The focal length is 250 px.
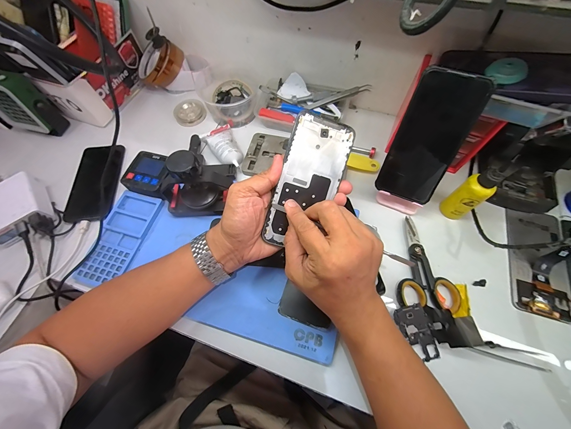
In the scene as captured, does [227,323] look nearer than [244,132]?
Yes

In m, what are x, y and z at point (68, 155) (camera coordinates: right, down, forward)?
(-0.409, -0.111, 0.463)

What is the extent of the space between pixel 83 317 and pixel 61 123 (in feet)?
1.41

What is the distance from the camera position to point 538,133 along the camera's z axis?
13.42 inches

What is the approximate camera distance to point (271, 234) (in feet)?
0.96

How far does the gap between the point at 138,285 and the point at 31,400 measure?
118 millimetres

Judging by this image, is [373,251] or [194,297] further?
[194,297]

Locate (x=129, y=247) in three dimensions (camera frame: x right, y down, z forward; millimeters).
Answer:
(-237, 50, 373)

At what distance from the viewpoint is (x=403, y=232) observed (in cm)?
37.2

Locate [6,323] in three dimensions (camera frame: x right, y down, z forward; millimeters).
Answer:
(-388, 152, 341)

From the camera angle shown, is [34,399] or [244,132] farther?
[244,132]

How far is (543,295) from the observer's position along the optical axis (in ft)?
1.06

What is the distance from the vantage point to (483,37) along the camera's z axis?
0.33m

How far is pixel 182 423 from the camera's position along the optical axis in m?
0.39

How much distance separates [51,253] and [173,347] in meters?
0.25

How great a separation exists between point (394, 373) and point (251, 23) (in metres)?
0.54

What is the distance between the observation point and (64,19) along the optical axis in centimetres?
46.4

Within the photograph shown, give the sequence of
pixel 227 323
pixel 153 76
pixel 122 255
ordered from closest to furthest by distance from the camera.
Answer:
pixel 227 323
pixel 122 255
pixel 153 76

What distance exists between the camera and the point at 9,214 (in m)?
0.37

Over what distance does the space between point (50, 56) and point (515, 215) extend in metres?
0.76

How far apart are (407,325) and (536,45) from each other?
1.305ft

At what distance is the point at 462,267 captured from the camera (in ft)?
1.16

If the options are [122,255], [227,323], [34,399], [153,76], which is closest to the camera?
[34,399]
